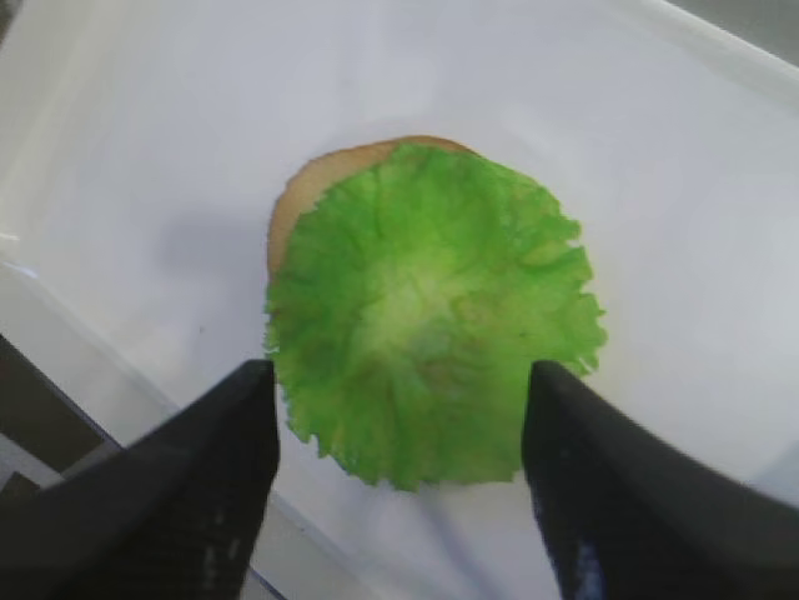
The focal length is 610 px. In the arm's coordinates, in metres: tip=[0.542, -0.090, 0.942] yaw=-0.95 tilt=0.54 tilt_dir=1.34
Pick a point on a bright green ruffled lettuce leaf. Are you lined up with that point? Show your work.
Bright green ruffled lettuce leaf: pixel (433, 275)
Spot straight below the gripper: (494, 360)
Offset right in the image ≈ -0.020 m
Offset up in the image ≈ 0.028 m
Image right, in the arm's axes = (cos(yaw), sin(yaw)) = (cos(-0.95), sin(-0.95)) = (0.582, -0.813)
Image up, in the arm's axes = (-sin(yaw), cos(yaw)) = (0.813, 0.582)
Move = offset right * image right + offset up * image up = -0.020 * (0.582, -0.813) + 0.028 * (0.813, 0.582) = (0.011, 0.033) m
Target = tip + move = (0.542, -0.090) + (0.011, 0.033) = (0.553, -0.057) m
Length of the move = sqrt(0.011^2 + 0.033^2) = 0.035 m
Lined up (within 0.02 m)? 0.035 >= 0.02, so no
